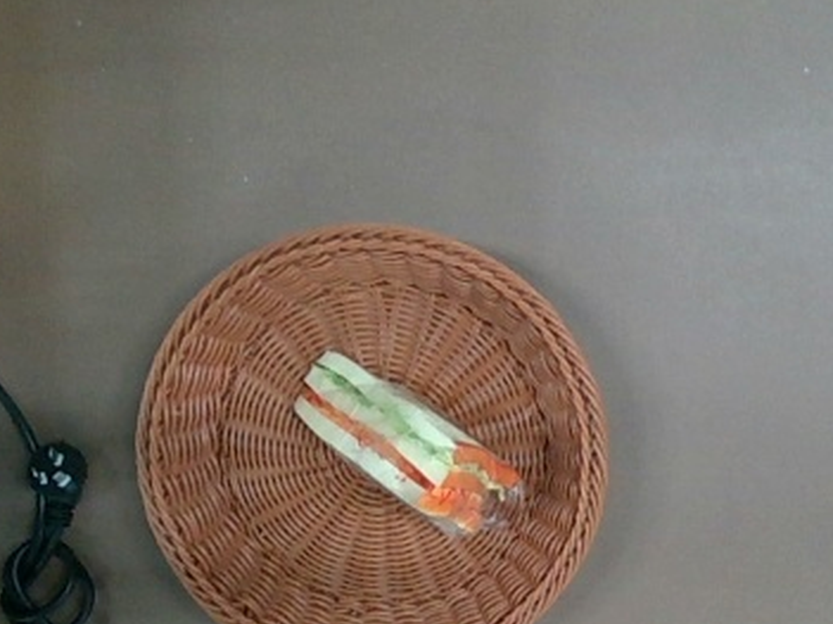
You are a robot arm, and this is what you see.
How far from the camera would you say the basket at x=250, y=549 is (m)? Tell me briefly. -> In camera coordinates, the basket at x=250, y=549 has a depth of 0.599 metres.
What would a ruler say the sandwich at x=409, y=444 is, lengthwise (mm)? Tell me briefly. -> Physically, the sandwich at x=409, y=444 is about 148 millimetres in length.
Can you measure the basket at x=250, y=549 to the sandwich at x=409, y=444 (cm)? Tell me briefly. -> The distance separating the basket at x=250, y=549 and the sandwich at x=409, y=444 is roughly 13.5 centimetres.
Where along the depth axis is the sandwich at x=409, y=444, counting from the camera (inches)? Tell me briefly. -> In this image, the depth of the sandwich at x=409, y=444 is roughly 21.9 inches.
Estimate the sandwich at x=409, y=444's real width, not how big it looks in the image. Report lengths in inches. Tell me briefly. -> The breadth of the sandwich at x=409, y=444 is about 2.2 inches.
